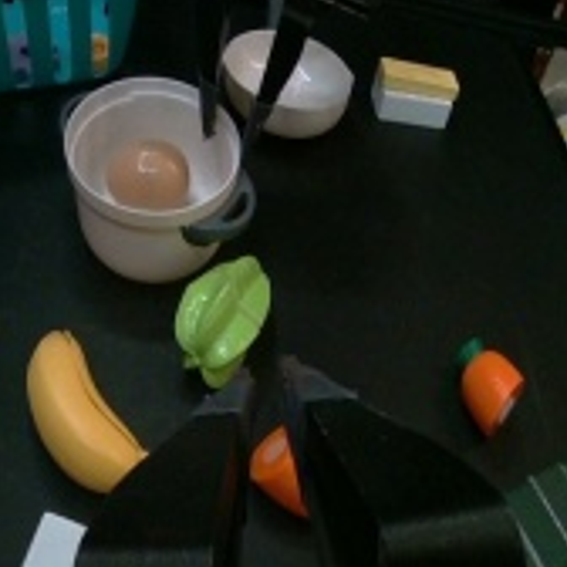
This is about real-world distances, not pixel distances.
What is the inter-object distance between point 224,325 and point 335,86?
25.2 cm

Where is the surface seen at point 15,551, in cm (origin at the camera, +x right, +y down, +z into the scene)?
(-13.0, 9.8, 24.7)

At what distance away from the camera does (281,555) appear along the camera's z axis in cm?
27.1

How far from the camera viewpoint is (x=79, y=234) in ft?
1.194

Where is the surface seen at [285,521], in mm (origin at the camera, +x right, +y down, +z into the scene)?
(1, 96, 281)

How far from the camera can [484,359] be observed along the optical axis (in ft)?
1.095

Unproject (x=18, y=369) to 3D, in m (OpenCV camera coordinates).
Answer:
(-0.154, 0.038, 0.299)

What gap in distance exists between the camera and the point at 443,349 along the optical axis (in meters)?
0.368

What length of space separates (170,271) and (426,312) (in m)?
0.182

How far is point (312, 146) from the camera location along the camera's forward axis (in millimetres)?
467

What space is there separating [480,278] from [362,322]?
4.34 inches

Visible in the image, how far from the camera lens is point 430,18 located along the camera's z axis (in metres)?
0.643

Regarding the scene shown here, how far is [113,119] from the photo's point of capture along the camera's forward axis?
1.200ft

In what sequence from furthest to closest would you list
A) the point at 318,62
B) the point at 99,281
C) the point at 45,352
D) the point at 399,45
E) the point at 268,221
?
the point at 399,45 > the point at 318,62 > the point at 268,221 > the point at 99,281 > the point at 45,352

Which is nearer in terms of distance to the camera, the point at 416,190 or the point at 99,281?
the point at 99,281

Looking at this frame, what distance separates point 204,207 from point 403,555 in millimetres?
269

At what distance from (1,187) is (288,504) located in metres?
0.270

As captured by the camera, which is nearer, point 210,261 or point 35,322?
point 35,322

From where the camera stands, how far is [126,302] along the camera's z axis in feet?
1.114

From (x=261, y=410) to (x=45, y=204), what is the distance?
0.195m

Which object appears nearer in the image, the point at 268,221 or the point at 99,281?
the point at 99,281

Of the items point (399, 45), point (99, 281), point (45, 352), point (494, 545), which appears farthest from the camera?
point (399, 45)

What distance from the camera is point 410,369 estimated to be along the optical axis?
0.353 metres
